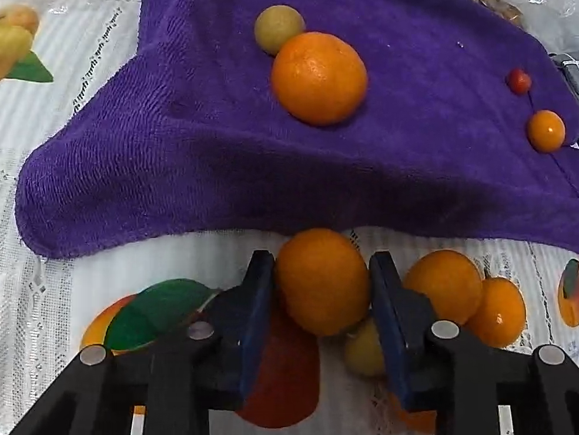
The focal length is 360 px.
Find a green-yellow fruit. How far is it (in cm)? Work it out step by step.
Location: (279, 29)
Edges: (256, 43), (296, 10)
Size in the image = √((296 - 256)² + (43 - 10)²) = 52 px
Actual size ≈ 2.6 cm
Distance = focal length × actual size / size in the image = 360 × 2.6 / 52 = 18.0 cm
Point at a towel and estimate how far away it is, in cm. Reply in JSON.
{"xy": [425, 95], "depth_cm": 21.9}
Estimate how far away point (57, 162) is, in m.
0.093
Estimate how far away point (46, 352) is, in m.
0.079
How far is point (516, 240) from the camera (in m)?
0.189
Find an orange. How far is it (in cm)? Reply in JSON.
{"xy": [321, 279], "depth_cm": 10.6}
